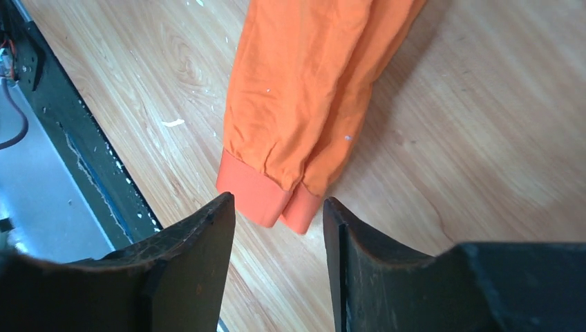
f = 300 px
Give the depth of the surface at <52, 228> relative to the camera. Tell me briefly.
Close to 0.525 metres.
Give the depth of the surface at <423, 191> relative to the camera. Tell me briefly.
Close to 0.168 metres.
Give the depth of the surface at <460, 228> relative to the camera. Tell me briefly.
Close to 0.162 metres.
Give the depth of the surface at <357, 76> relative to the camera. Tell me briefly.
Close to 0.144 metres.
